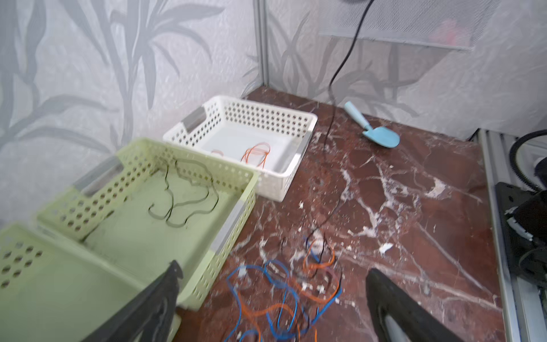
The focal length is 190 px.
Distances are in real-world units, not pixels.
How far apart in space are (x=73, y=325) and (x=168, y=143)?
0.293 m

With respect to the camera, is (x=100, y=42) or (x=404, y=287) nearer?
(x=404, y=287)

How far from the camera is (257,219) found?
0.370 metres

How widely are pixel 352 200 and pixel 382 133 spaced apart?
24.6 cm

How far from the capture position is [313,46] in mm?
664

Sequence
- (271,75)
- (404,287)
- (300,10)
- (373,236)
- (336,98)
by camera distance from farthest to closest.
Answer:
(271,75) → (336,98) → (300,10) → (373,236) → (404,287)

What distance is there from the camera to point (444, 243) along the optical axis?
0.328 metres

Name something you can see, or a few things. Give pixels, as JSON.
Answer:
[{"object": "dark green-black cable", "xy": [192, 202]}]

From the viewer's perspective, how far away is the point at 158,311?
80 mm

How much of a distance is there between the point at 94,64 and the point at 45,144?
171mm

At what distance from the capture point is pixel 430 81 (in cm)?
54.4

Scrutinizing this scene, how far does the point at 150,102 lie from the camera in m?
0.494

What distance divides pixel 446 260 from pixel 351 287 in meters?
0.168

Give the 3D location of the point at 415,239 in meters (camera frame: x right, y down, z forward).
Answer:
(0.250, 0.113, 0.335)

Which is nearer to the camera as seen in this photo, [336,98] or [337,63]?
[337,63]

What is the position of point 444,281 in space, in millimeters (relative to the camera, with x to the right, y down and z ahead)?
(260, 158, 289)

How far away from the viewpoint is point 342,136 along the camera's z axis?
541 millimetres

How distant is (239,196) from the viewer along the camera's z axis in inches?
15.93
